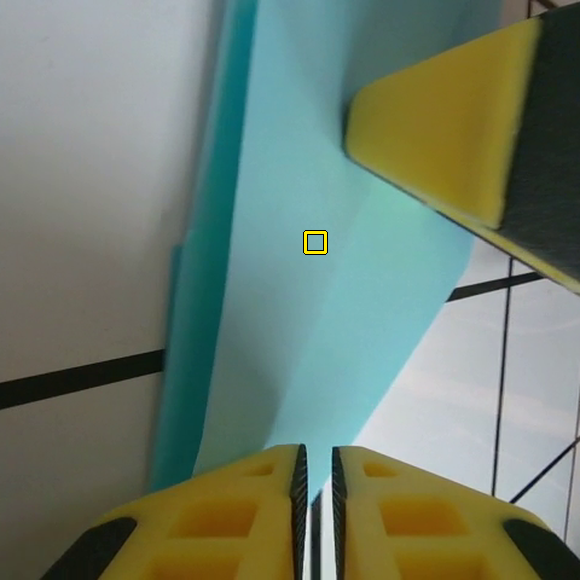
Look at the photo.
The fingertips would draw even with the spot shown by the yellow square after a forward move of 3 cm.
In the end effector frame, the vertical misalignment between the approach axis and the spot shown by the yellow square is 4 cm up.
